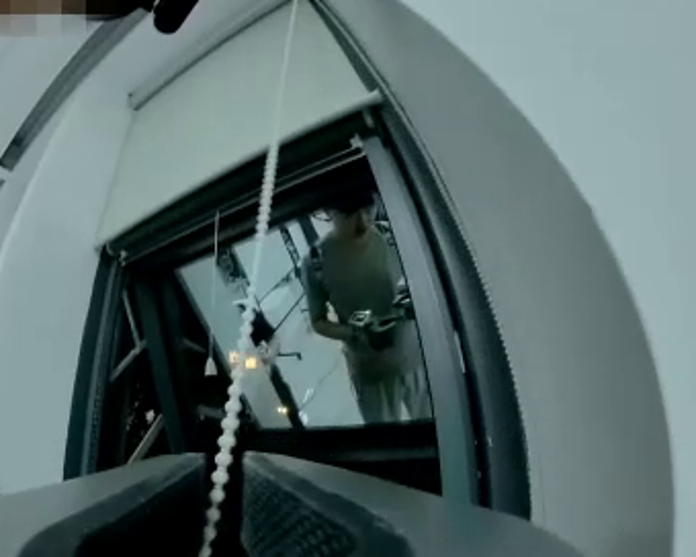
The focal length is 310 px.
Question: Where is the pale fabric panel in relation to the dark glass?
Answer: The pale fabric panel is above the dark glass, covering the top part of the window.

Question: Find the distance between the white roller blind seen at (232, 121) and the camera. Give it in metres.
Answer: 0.638 m

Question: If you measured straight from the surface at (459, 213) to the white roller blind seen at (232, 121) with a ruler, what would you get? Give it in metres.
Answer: 0.535 m

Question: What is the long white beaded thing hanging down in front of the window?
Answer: It is a beaded pull cord.

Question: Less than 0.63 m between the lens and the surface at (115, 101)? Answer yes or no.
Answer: no

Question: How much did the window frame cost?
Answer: The photo can't show its price.

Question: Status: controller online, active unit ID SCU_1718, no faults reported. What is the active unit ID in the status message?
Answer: SCU_1718

